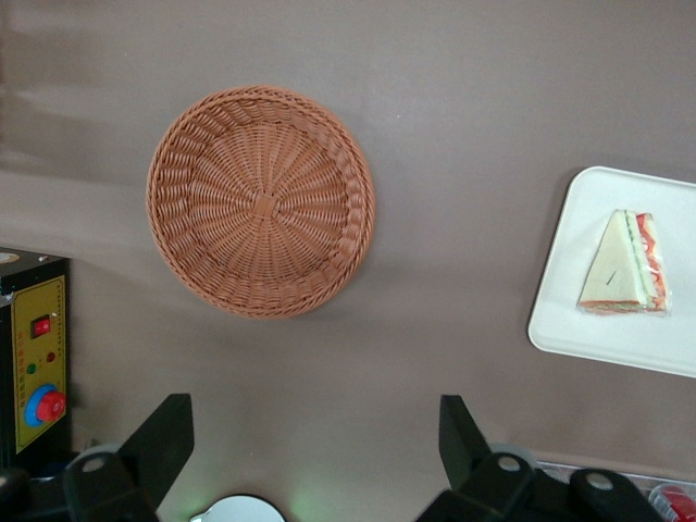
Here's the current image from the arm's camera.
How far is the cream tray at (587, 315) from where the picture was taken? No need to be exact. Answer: It's 605 millimetres away.
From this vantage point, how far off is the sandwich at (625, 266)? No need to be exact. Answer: Roughly 522 millimetres.
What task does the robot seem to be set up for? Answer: Probably picking and placing food
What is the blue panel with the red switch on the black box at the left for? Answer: The panel is yellow, not blue; its purpose isn't clear.
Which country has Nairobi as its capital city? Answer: Nairobi is the capital of Kenya.
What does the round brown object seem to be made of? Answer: It seems to be made of woven wicker.
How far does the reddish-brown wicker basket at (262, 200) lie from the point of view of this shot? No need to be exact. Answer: Roughly 574 millimetres from the viewpoint.
